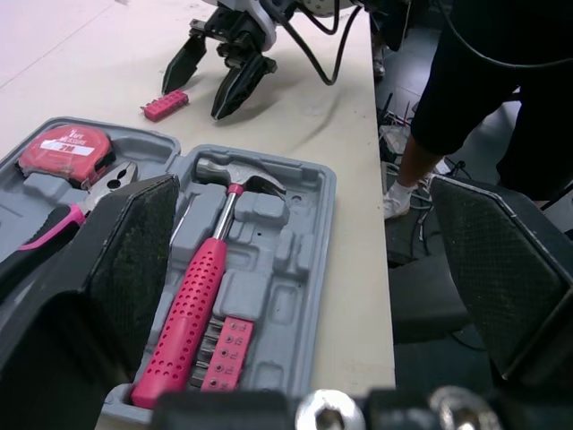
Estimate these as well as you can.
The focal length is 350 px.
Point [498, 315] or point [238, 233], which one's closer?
point [498, 315]
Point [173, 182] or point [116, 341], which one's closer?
point [116, 341]
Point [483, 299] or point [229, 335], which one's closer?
point [483, 299]
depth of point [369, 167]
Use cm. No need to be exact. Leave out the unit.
33
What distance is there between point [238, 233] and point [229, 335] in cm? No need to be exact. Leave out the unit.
8
